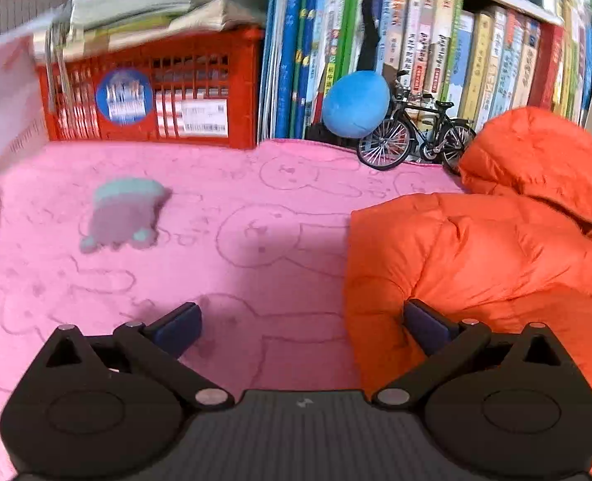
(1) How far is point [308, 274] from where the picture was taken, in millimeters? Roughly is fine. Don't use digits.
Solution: one hundred eighty-four millimetres
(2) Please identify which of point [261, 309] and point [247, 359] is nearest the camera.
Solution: point [247, 359]
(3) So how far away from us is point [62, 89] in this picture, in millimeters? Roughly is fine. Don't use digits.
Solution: two hundred ninety-seven millimetres
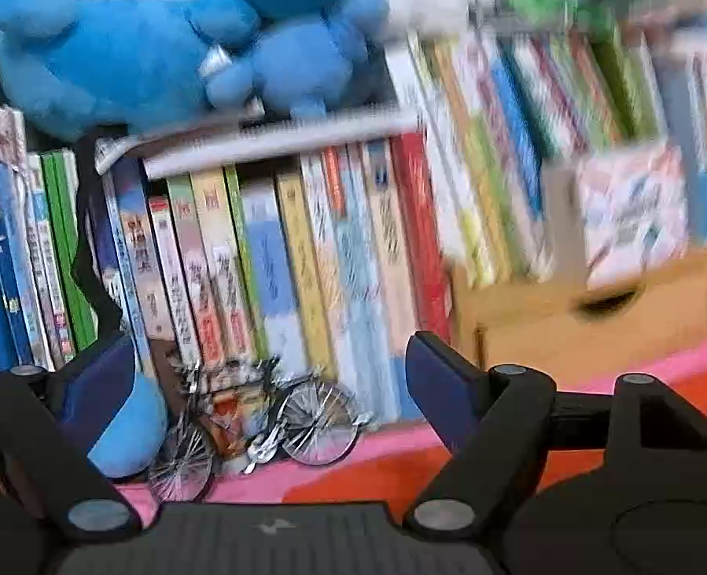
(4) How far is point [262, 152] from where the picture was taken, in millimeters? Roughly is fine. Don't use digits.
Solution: three hundred eighty-eight millimetres
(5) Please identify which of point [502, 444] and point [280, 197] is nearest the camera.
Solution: point [502, 444]
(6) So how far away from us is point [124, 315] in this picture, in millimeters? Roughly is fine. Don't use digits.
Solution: three hundred ninety-seven millimetres
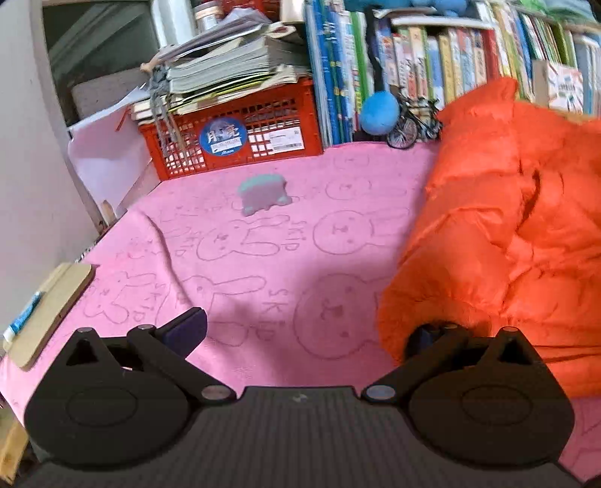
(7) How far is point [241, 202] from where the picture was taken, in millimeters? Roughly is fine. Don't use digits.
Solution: three hundred sixty-three millimetres
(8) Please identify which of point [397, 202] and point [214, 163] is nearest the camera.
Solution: point [397, 202]
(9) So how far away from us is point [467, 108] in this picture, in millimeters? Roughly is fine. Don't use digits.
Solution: two hundred thirty-eight millimetres
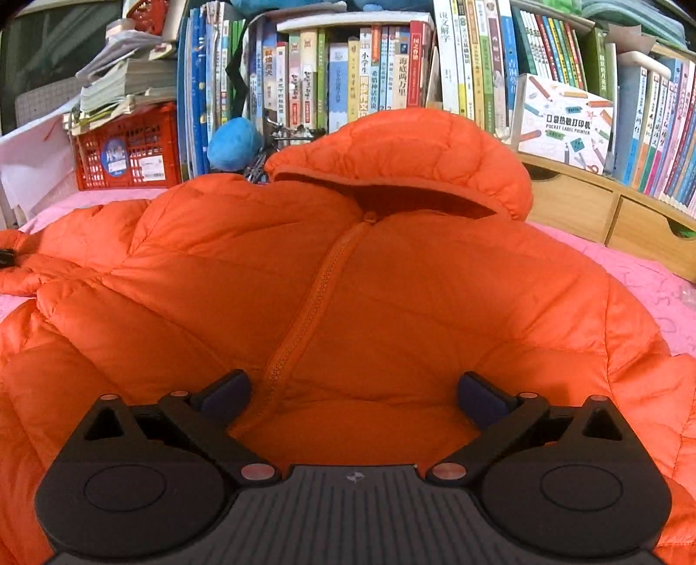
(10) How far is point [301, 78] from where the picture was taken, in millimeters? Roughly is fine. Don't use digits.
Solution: three hundred fifty-one millimetres
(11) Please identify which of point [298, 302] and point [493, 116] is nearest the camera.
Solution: point [298, 302]
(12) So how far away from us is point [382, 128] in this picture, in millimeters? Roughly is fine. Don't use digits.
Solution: three hundred nine millimetres
